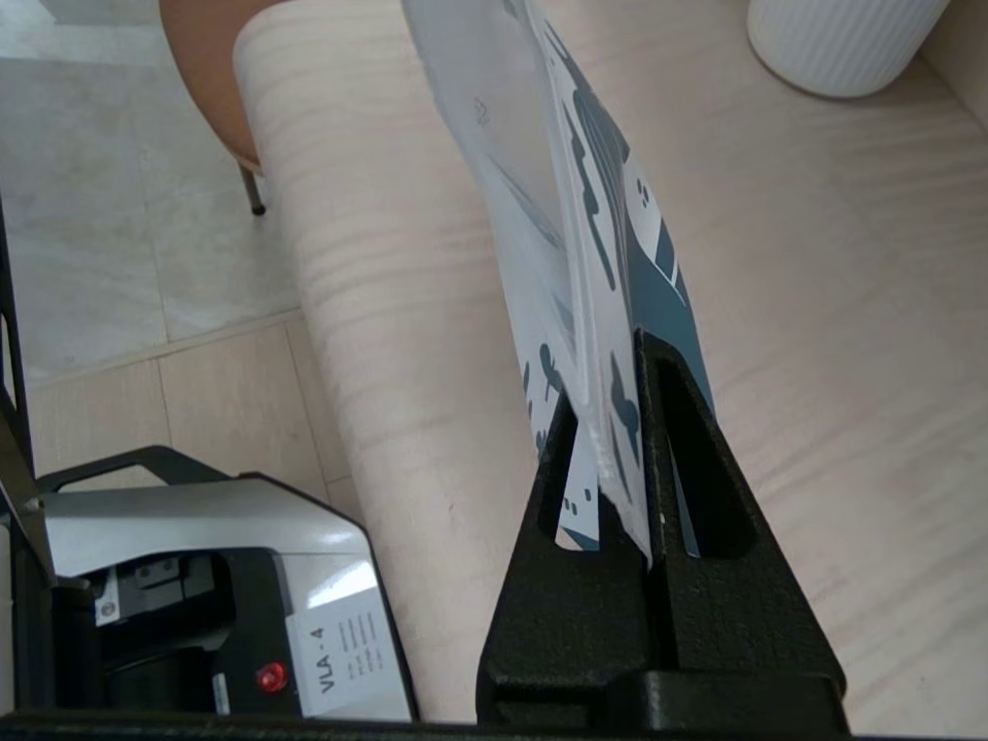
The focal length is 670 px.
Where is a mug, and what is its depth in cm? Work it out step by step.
Position in the image: (836, 41)
Endpoints: (753, 49), (918, 49)
Apparent span = 918 - 753 = 165 px
Actual span ~ 8.1 cm
Depth = focal length * actual span / apparent span = 670 * 8.1 / 165 = 32.9 cm
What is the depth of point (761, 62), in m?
0.358
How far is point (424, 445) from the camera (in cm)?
25.3
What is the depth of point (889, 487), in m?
0.260
